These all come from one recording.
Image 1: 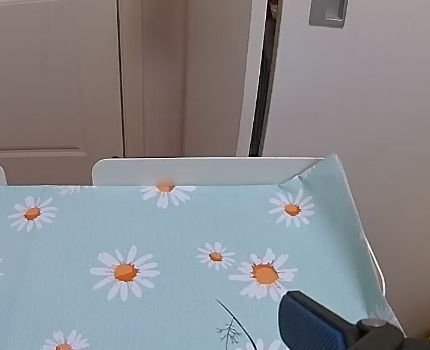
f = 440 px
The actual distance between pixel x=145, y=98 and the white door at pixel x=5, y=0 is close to 53.4 centimetres.
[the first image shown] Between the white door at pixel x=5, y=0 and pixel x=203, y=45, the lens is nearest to pixel x=203, y=45.
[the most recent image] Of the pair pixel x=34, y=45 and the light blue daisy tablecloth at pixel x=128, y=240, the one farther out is pixel x=34, y=45.
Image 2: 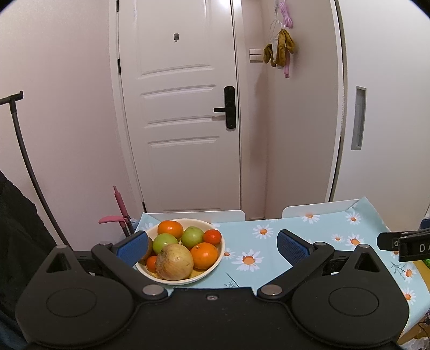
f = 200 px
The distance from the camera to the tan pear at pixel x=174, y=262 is 32.2 centimetres.
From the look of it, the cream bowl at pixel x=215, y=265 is 35.8 centimetres from the camera.
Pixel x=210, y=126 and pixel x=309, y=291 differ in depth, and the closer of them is pixel x=309, y=291.
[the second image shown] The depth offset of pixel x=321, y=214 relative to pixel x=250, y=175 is -89.8 centimetres.
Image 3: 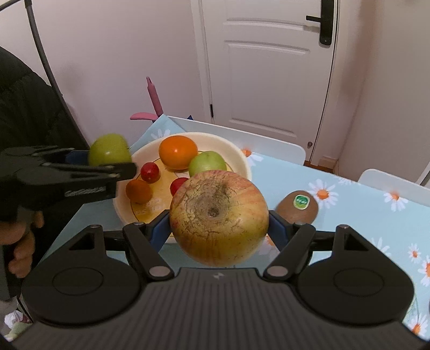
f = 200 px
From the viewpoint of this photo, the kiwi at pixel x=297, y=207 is 22.2 centimetres away.
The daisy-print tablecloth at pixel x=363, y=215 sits 23.3 centimetres from the camera.
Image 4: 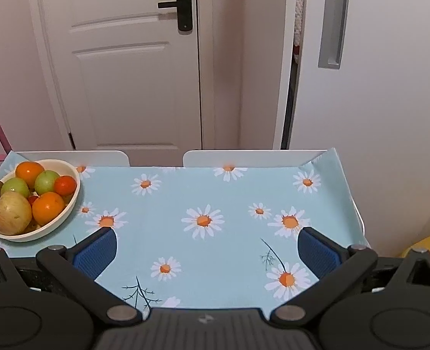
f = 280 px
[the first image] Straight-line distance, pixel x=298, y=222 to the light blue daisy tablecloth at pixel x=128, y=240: 18.5 centimetres.
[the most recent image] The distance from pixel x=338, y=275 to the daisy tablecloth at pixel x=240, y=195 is 40.0 centimetres.
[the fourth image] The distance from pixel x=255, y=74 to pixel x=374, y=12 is 45.0 centimetres.
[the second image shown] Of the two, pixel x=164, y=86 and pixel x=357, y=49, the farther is pixel x=164, y=86.
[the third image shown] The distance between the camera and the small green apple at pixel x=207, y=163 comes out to 26.1 centimetres.
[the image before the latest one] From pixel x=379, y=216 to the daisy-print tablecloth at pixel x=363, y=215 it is 3.4 centimetres.
